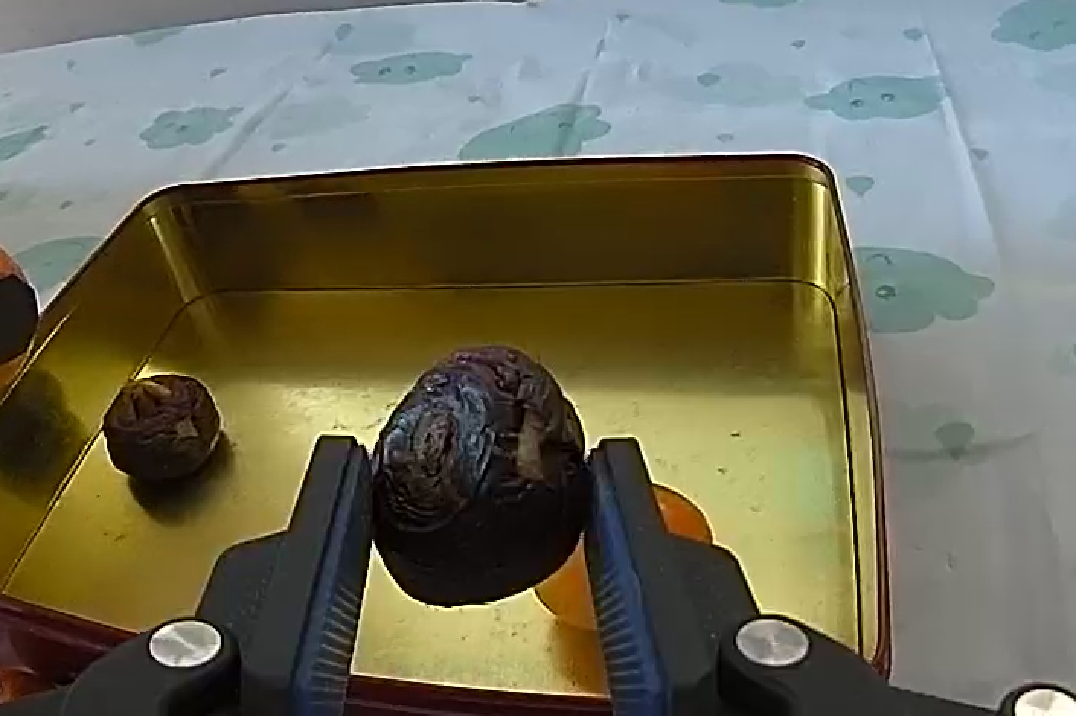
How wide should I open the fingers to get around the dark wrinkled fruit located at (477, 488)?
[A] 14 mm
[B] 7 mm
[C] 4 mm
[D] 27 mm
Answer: [D] 27 mm
